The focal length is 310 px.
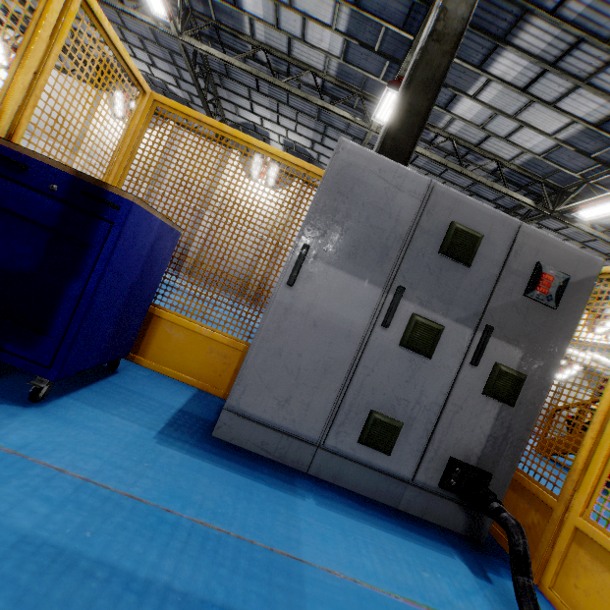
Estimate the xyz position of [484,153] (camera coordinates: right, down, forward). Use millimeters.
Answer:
(6711, -5647, 11829)

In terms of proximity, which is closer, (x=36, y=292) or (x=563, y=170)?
(x=36, y=292)

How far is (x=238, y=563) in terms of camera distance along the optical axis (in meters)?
1.24

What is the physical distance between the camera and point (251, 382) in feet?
6.84

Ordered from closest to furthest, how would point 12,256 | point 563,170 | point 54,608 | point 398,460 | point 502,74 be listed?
point 54,608 → point 12,256 → point 398,460 → point 502,74 → point 563,170

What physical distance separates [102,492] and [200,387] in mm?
1504

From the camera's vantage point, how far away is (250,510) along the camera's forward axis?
1.57 metres

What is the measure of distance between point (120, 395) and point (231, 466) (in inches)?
36.2

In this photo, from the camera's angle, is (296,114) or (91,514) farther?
(296,114)

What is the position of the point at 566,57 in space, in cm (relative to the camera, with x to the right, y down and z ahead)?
(637, -604, 775)

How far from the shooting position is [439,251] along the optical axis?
215 centimetres

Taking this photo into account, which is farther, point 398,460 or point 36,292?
point 398,460

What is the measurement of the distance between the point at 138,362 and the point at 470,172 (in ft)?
42.9

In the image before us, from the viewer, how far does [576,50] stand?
24.7ft

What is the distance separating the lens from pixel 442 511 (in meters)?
2.22

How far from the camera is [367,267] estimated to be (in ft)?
6.98

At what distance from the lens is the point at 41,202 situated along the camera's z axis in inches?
64.2

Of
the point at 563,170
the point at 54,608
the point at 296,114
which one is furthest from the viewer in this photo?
the point at 296,114

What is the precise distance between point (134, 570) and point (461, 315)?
7.09 ft

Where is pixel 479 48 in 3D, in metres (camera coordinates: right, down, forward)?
(4.62, -6.78, 8.38)

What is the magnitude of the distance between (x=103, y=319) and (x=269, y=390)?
1104 millimetres

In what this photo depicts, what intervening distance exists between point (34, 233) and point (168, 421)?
1325mm

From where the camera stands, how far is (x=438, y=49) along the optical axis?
3786mm
